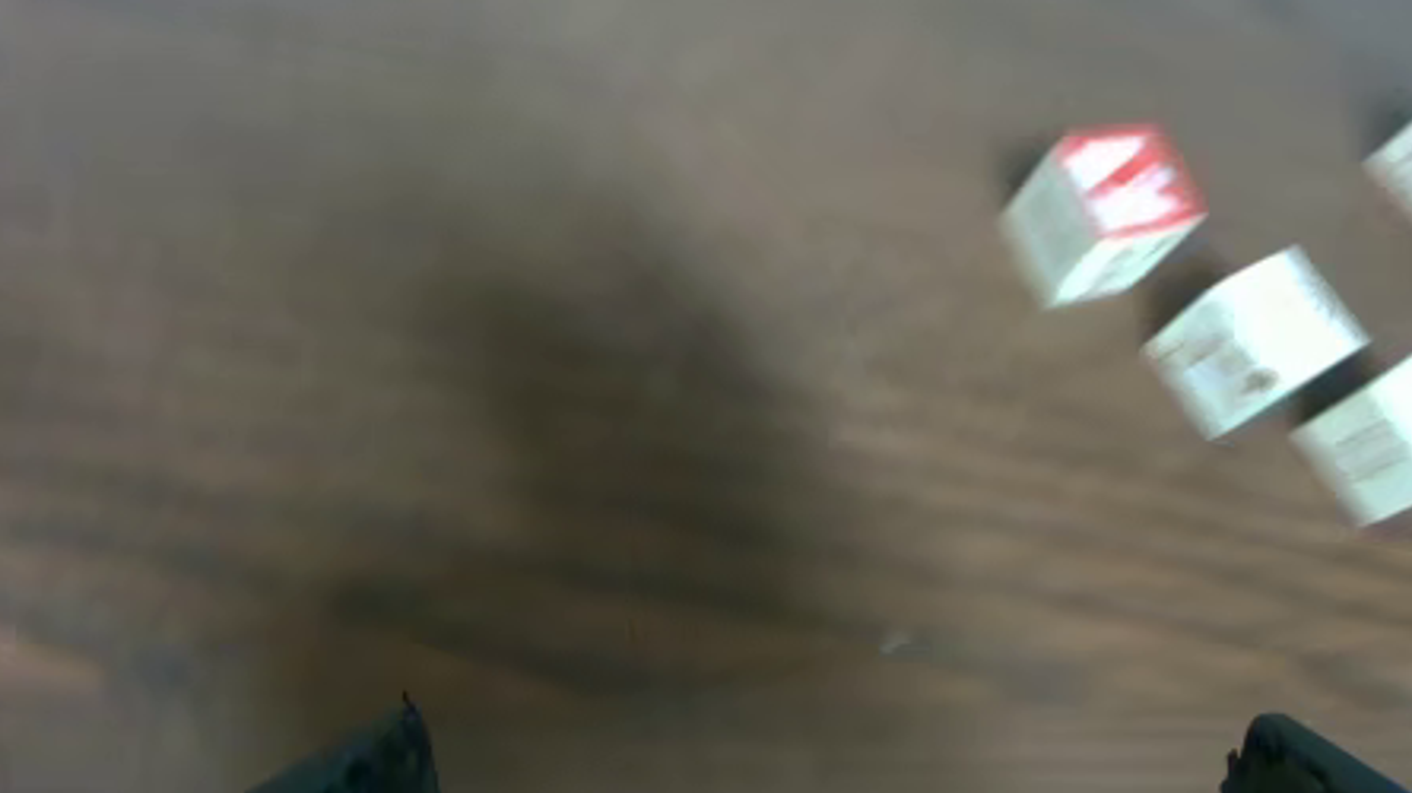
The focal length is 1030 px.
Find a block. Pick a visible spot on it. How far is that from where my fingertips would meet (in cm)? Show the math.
Where the fingertips would meet: pixel (825, 769), depth: about 9.5 cm
Block: pixel (1105, 207), depth: about 24.7 cm
Ahead = object depth - fingertip depth = 24.7 - 9.5 = 15.2 cm
Right of the fingertips: about 6.6 cm
Down from the fingertips: about -8.1 cm
Total distance = sqrt(ahead^2 + right^2 + down^2) = sqrt(15.2^2 + 6.6^2 + (-8.1)^2) = 18.4 cm
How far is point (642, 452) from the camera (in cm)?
21.5
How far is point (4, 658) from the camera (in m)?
0.16
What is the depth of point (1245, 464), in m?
0.26
